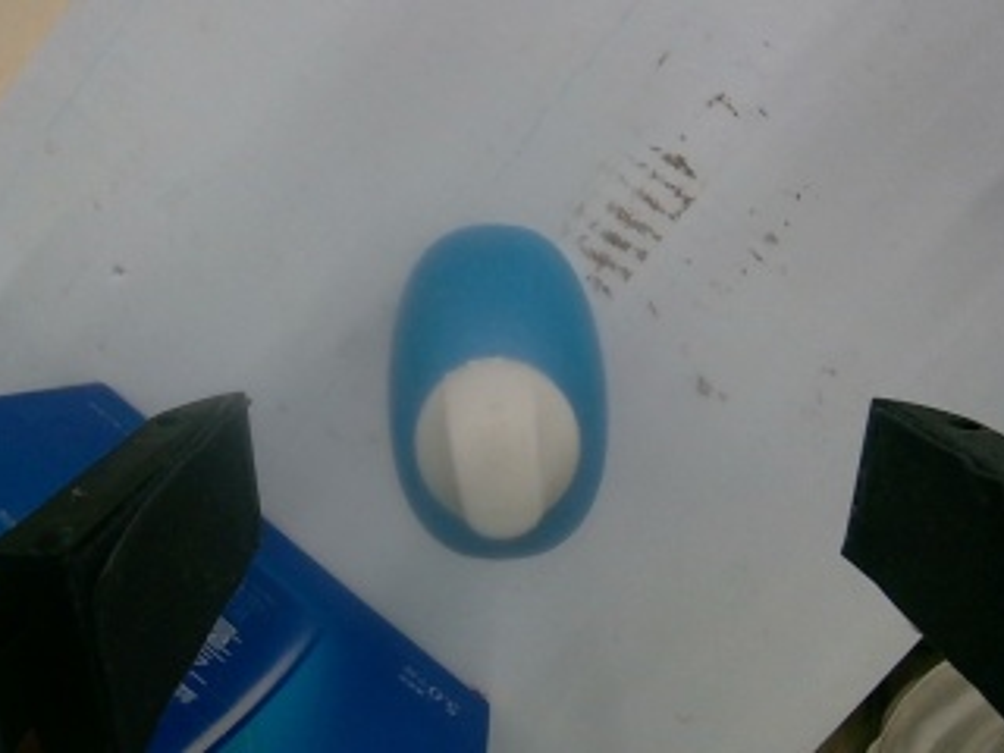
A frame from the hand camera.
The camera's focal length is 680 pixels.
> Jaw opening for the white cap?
32 millimetres
